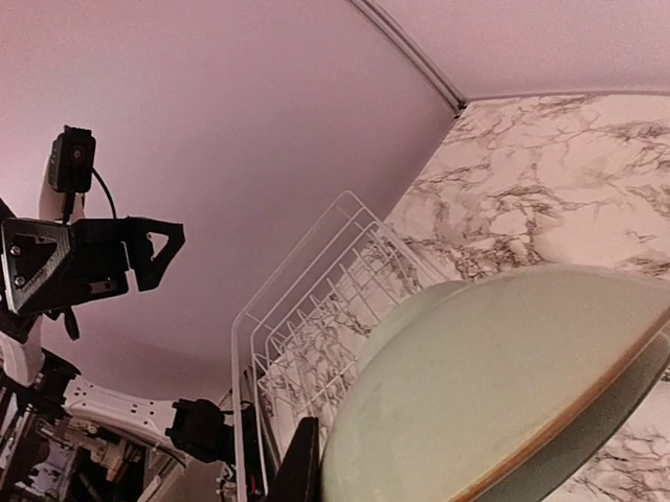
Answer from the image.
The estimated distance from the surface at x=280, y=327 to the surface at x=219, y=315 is 13 cm.
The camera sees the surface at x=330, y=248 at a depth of 72 cm.
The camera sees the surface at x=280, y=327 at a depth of 73 cm.
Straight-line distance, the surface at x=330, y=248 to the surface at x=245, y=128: 29 cm.
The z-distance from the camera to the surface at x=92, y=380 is 63 cm.
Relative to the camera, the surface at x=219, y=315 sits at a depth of 69 cm.
